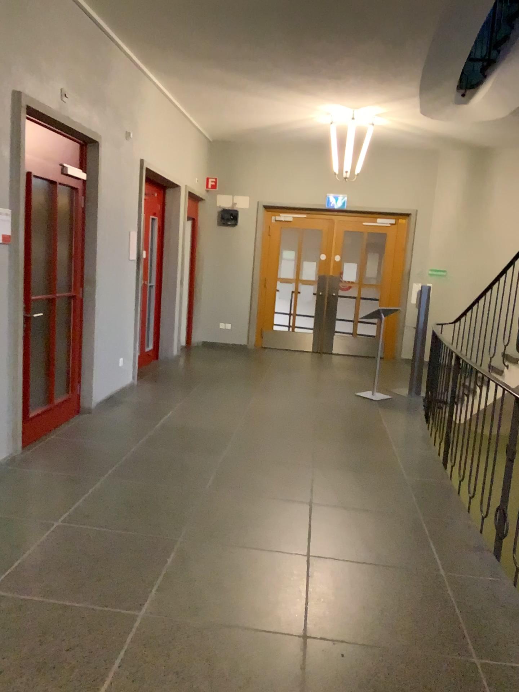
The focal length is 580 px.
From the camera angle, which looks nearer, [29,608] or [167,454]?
[29,608]

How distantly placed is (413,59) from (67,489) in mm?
4332

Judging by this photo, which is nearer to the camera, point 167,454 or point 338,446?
point 167,454

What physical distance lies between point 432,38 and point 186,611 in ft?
14.4

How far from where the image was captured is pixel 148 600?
2.50 m

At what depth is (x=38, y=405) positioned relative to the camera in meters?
4.38

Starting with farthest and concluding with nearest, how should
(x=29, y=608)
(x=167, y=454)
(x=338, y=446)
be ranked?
(x=338, y=446), (x=167, y=454), (x=29, y=608)

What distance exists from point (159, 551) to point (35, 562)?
583 millimetres

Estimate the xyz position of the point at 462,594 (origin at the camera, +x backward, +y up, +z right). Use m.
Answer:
(-2.74, -1.21, 0.97)

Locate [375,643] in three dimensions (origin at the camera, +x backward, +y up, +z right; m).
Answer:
(-2.35, -1.24, 0.48)

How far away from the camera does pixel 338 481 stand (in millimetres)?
4035

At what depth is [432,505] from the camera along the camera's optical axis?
147 inches

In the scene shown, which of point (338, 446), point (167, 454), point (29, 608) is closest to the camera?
point (29, 608)

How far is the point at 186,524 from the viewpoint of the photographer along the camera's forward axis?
323 cm

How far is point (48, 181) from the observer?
429 cm

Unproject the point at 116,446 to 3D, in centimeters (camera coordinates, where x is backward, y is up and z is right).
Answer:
(-439, -82, -108)

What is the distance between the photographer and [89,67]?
15.7 feet

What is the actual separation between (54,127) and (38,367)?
5.90 ft

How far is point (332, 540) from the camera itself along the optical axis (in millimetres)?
3170

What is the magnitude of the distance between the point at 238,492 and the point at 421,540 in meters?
1.16

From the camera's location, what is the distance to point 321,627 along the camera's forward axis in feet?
7.94

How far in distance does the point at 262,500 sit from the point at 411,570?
104cm
